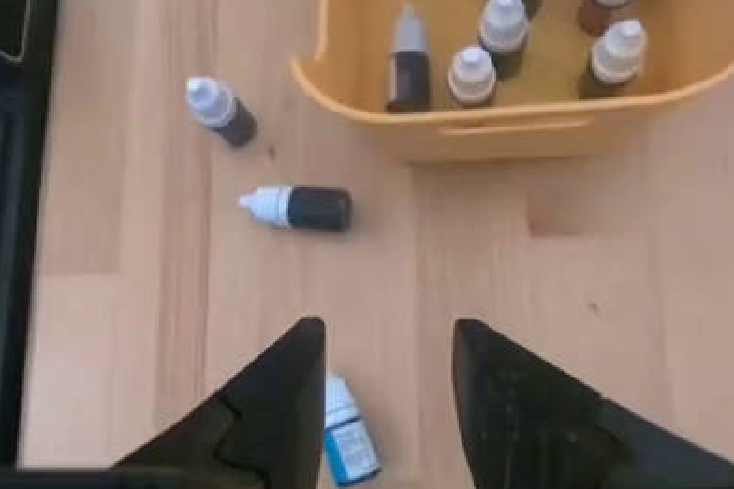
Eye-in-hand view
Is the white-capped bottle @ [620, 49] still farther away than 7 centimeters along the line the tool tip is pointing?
yes

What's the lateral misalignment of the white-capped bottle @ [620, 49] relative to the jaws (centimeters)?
right: 8.8

